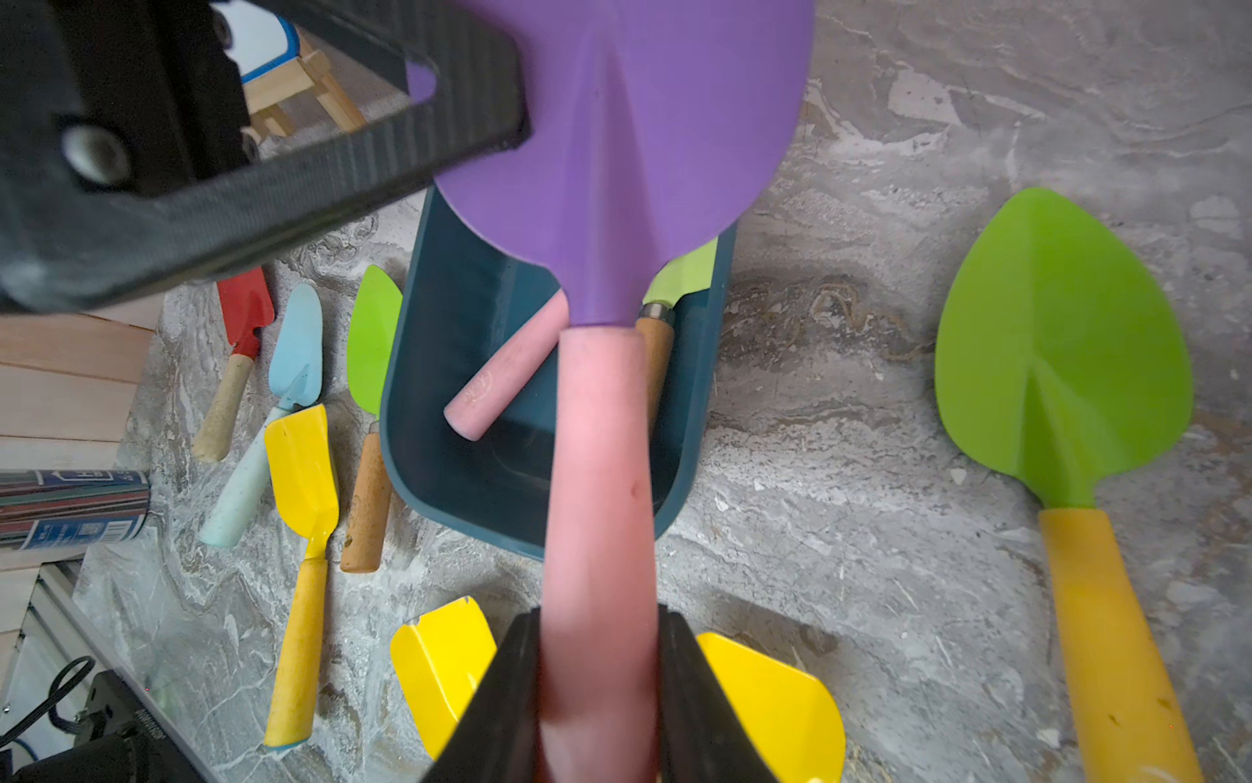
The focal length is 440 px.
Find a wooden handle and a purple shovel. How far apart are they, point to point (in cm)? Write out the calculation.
Wooden handle: pixel (210, 444), depth ≈ 33.7 cm
Purple shovel: pixel (662, 85), depth ≈ 8.5 cm
Offset across the image ≈ 32.7 cm
Depth offset = 33.7 − 8.5 = 25.2 cm
Straight-line distance = √(offset across the image² + depth offset²) = √(32.7² + 25.2²) = 41.3 cm
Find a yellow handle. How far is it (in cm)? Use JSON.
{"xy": [293, 703], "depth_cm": 27.5}
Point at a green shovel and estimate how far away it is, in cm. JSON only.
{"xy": [1063, 368], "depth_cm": 16.7}
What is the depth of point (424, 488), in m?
0.216
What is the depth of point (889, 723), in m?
0.176
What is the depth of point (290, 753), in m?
0.305
